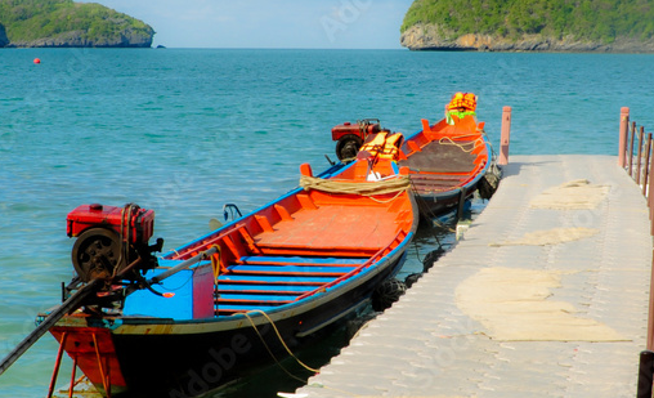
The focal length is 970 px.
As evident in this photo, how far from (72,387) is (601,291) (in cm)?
619

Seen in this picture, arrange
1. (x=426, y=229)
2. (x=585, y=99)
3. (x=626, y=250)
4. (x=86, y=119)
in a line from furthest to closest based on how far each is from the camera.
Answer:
(x=585, y=99) > (x=86, y=119) > (x=426, y=229) > (x=626, y=250)

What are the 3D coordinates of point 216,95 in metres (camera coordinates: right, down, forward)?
(-8.77, -8.19, 77.01)

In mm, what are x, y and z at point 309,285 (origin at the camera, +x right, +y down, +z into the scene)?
(-230, 1116, 12783)

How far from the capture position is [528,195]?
20.0m

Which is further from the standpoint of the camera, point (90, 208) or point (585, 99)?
point (585, 99)

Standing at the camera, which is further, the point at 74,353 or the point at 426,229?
the point at 426,229

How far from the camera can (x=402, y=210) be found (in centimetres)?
1693

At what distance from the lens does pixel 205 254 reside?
39.0ft

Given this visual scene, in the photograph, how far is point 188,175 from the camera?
29048mm

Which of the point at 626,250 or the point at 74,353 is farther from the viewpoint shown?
the point at 626,250

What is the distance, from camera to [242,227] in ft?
47.5

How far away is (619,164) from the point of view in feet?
82.1

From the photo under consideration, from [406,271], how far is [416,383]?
975 cm

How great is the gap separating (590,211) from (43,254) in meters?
9.99

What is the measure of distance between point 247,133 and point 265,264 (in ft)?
102

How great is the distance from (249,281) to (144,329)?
358cm

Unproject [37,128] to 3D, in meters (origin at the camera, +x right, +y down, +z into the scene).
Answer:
(-13.49, -3.30, 45.07)

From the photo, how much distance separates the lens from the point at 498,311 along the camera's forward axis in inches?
430

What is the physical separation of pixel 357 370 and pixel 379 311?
4984 millimetres

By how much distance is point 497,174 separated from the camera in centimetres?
2321

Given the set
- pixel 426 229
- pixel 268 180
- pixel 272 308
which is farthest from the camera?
pixel 268 180

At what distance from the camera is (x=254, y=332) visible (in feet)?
34.3
